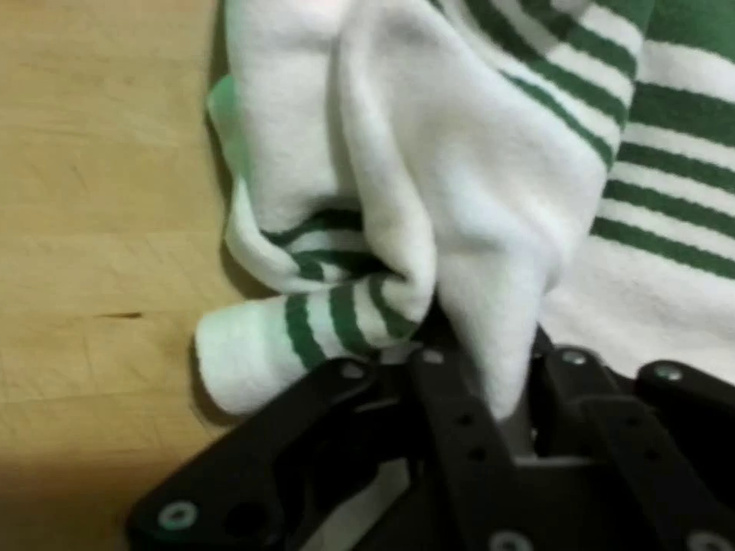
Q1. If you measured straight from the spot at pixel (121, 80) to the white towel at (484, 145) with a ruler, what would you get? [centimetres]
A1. Approximately 9.9cm

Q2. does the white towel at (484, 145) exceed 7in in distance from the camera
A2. No

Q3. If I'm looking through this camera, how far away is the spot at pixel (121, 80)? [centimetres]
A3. Approximately 15.4cm

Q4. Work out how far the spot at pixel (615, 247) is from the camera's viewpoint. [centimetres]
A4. Approximately 18.5cm

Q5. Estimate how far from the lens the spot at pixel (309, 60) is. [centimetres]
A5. Approximately 14.8cm

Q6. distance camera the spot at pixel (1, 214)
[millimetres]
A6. Approximately 150mm

